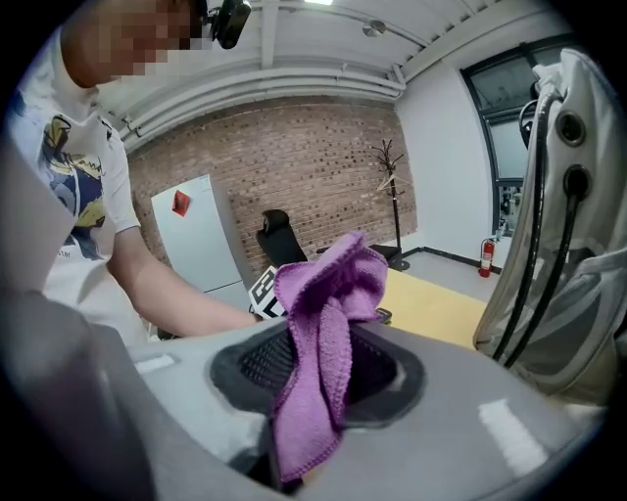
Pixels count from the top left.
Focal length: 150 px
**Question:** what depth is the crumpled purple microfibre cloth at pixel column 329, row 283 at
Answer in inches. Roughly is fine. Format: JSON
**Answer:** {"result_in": 4}

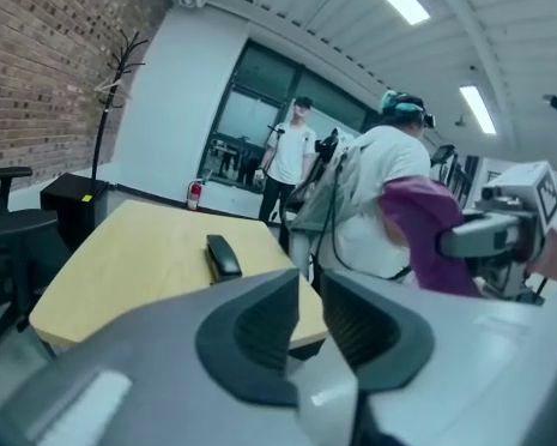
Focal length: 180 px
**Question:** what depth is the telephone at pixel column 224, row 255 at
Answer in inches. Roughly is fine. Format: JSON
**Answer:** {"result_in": 16}

